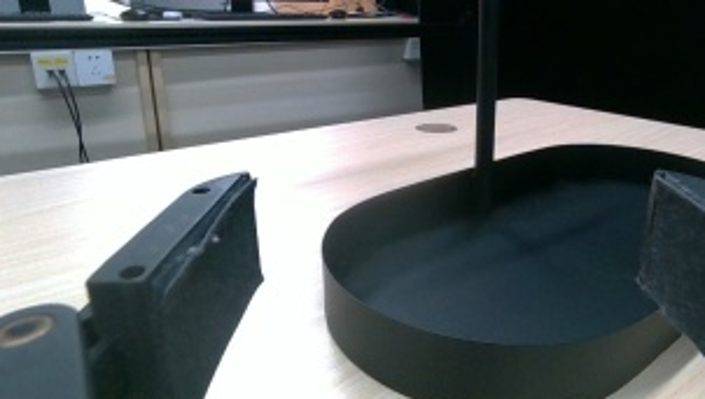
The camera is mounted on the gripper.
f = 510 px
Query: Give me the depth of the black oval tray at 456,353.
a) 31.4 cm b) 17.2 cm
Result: b
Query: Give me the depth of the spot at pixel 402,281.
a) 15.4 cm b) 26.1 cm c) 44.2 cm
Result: b
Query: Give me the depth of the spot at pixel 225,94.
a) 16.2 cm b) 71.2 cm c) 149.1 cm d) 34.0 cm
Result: c
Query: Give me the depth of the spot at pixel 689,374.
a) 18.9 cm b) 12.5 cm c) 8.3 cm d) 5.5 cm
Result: a
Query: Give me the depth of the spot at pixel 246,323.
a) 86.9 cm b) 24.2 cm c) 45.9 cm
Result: b
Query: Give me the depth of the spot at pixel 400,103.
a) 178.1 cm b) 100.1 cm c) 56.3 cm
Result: a
